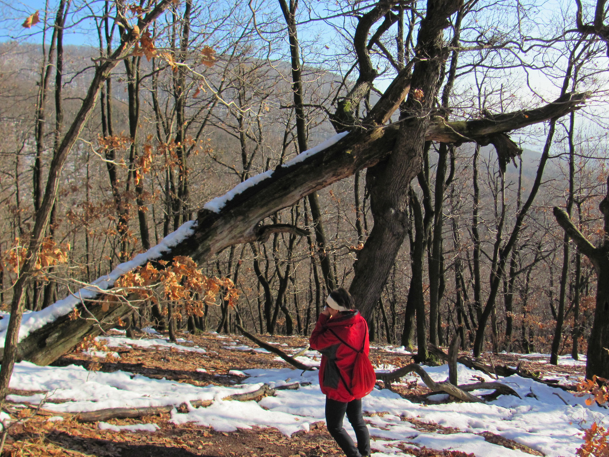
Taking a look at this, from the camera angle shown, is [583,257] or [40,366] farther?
[583,257]

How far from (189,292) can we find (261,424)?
70.0 inches

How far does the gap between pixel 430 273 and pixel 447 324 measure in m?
19.5

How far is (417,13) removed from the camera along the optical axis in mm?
6144

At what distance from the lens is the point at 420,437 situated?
4.33 meters

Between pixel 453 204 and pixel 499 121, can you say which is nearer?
pixel 499 121

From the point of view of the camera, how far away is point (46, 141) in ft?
49.6

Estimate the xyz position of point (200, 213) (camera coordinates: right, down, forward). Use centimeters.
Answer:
(-153, -22, 598)

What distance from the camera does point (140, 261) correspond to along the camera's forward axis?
5750 mm

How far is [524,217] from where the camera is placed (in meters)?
15.0

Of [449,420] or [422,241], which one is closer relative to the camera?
[449,420]

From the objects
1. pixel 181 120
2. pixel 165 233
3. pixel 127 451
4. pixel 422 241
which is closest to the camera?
pixel 127 451

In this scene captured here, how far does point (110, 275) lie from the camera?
222 inches

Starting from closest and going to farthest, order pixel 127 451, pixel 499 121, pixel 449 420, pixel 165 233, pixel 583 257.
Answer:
pixel 127 451 < pixel 449 420 < pixel 499 121 < pixel 165 233 < pixel 583 257

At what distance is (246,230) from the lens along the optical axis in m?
6.17

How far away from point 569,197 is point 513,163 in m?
8.26

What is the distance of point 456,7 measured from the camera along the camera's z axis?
5.98 metres

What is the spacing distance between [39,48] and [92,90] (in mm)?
13146

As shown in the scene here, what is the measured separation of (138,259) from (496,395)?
5.89 m

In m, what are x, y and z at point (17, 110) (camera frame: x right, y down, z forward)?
(-11.64, -4.80, 16.48)

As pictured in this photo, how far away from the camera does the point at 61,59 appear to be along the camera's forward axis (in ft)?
34.5

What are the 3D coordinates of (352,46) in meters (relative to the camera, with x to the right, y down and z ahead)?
(1.00, -3.75, 8.31)

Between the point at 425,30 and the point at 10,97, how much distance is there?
1114 centimetres
